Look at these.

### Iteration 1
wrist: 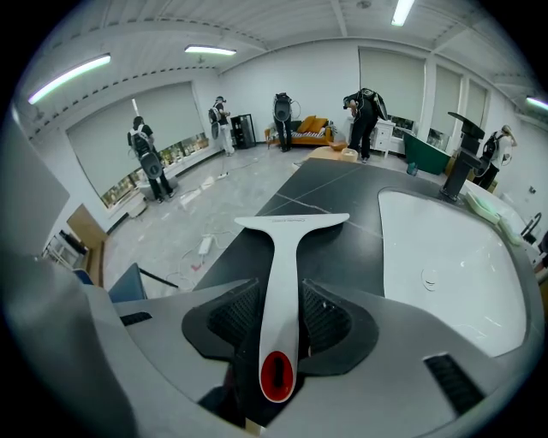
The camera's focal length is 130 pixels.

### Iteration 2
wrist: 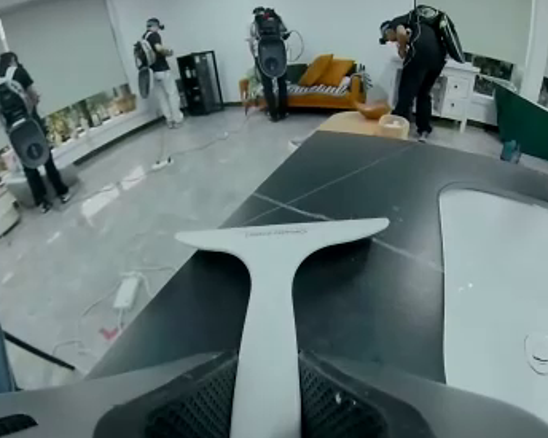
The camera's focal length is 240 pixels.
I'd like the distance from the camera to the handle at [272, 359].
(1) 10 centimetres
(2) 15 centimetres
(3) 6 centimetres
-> 1
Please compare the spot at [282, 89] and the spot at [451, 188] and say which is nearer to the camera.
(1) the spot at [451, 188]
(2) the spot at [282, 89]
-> 1
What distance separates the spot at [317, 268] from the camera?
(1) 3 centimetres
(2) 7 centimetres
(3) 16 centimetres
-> 3
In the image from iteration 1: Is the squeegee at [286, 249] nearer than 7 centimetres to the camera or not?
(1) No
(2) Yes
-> 1
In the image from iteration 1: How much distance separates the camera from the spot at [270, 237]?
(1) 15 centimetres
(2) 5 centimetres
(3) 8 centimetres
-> 1
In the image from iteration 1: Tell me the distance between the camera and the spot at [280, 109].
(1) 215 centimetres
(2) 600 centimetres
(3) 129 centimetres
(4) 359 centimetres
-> 1
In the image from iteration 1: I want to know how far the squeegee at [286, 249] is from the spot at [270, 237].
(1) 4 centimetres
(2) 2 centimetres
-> 1
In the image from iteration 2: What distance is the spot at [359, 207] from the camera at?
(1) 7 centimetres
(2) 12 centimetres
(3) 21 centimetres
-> 3
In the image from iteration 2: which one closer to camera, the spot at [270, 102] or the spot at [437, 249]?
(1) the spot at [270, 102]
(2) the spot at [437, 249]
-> 2
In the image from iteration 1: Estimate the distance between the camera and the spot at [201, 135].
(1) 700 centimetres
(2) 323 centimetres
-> 2
